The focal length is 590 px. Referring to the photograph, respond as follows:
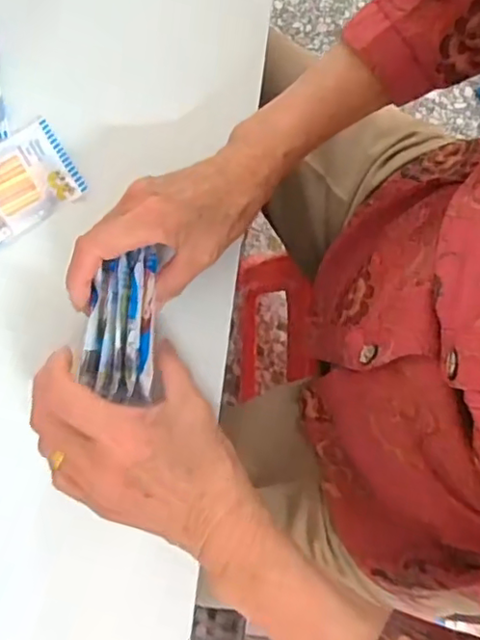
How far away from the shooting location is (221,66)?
602 mm

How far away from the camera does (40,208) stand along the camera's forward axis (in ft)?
1.358

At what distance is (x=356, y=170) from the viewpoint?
528 mm

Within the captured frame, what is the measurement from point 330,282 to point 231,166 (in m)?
0.168

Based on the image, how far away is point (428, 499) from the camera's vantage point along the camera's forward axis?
15.20 inches

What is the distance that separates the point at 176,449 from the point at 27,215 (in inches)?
7.90

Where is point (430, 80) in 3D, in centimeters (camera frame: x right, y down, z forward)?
(12.3, -15.6, 36.3)

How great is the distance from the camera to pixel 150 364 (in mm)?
368

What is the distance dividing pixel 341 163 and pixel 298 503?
11.50 inches

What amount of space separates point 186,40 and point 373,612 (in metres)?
0.529

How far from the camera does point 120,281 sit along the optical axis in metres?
0.367

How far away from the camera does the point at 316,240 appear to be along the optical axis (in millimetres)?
570

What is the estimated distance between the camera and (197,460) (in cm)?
33.5

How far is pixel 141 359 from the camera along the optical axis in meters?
0.367

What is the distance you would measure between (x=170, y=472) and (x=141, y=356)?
0.236 feet

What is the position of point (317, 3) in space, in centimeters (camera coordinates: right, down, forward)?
(16.2, -66.2, 113.7)

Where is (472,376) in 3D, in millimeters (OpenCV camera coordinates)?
(104, 22, 278)
